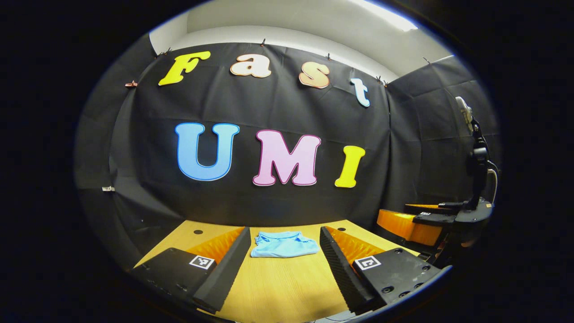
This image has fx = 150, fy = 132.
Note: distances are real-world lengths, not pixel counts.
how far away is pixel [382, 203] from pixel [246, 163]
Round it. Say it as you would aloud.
ninety-nine centimetres
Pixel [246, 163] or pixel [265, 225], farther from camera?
pixel [265, 225]
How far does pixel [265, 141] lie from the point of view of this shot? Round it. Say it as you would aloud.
sixty-nine centimetres
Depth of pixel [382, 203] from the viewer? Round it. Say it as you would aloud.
eighty-nine centimetres
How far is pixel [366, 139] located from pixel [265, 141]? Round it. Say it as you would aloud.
sixty-seven centimetres
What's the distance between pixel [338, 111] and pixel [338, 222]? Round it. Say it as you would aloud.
eighty-three centimetres
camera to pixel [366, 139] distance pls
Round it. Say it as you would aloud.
eighty-eight centimetres
